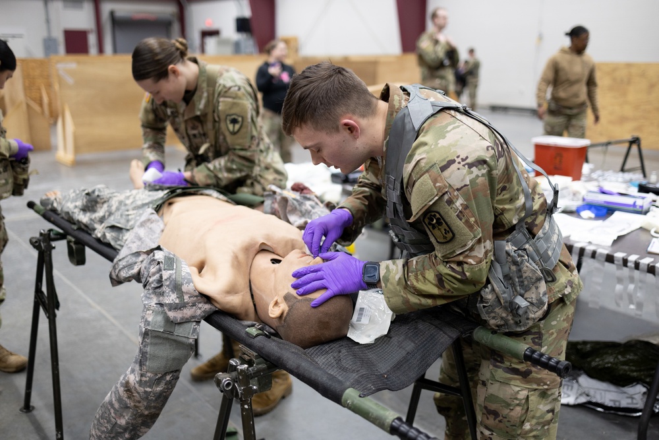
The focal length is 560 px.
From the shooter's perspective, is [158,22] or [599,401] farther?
[158,22]

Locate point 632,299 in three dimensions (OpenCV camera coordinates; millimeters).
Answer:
(1271, 331, 2357)

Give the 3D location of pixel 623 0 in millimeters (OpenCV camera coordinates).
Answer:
(5508, -4108, 10539)

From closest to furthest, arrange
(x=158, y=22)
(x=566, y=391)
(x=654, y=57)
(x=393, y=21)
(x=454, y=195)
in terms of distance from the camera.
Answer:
(x=454, y=195) < (x=566, y=391) < (x=654, y=57) < (x=393, y=21) < (x=158, y=22)

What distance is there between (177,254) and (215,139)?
866 mm

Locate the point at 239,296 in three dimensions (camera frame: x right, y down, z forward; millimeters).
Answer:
(-274, 232, 1712)

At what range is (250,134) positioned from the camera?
2607 mm

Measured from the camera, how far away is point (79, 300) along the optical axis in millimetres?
3805

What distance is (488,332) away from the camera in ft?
4.80

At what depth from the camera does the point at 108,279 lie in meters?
4.16

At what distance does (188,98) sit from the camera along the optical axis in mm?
2635

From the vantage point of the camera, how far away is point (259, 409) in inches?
103

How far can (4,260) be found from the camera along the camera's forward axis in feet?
14.5

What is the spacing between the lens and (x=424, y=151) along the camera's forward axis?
130 centimetres

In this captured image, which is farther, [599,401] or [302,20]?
[302,20]

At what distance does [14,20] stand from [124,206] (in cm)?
1723

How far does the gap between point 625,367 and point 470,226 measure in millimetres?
2059

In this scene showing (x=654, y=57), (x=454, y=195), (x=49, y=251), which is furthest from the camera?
(x=654, y=57)

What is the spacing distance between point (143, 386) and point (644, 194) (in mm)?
2654

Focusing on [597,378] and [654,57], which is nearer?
[597,378]

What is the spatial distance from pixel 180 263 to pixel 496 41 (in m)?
13.2

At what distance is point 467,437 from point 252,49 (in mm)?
12585

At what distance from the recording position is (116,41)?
20.3 meters
